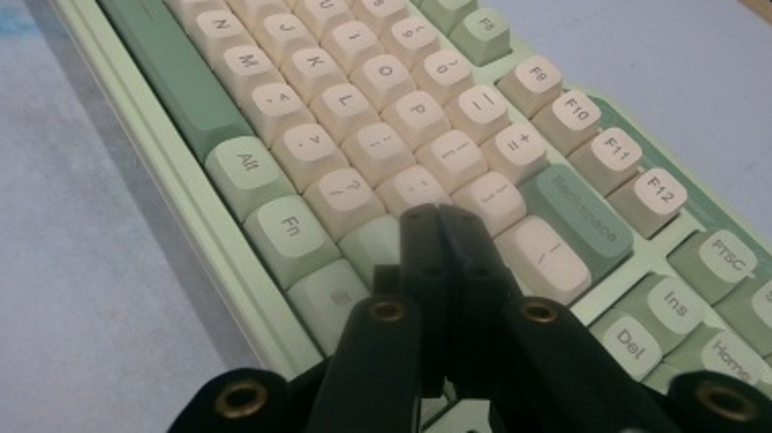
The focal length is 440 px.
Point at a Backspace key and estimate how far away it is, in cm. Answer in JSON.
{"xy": [580, 224], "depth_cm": 13.0}
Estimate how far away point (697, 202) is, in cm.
14.9
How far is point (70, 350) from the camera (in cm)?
11.5
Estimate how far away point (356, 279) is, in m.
0.11
